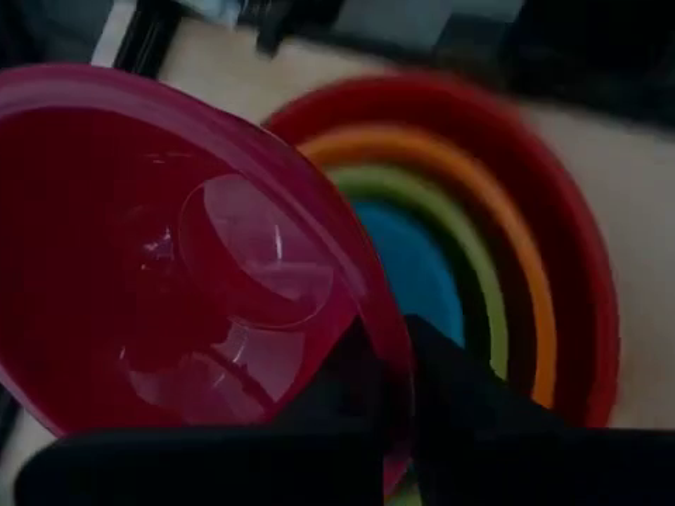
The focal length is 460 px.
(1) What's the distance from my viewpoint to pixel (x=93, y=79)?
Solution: 85 mm.
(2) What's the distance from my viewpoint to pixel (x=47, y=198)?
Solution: 132 mm.
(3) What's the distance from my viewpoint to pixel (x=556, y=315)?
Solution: 183 mm.
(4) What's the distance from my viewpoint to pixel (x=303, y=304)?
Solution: 139 mm.
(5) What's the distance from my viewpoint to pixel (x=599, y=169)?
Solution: 255 mm.
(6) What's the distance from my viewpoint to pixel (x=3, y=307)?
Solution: 139 mm.
